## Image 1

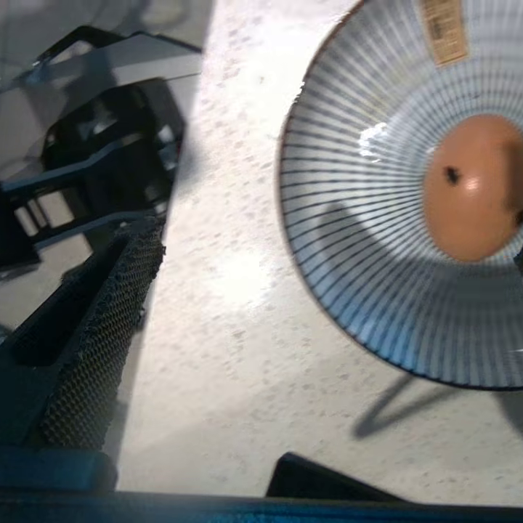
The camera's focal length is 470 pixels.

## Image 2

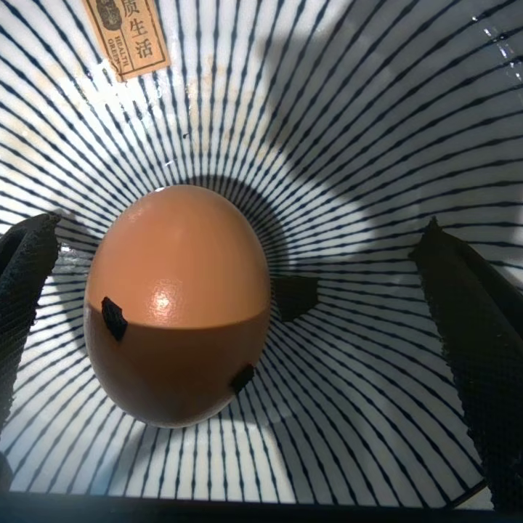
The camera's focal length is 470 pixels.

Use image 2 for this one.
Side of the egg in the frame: left.
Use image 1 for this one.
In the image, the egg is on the right.
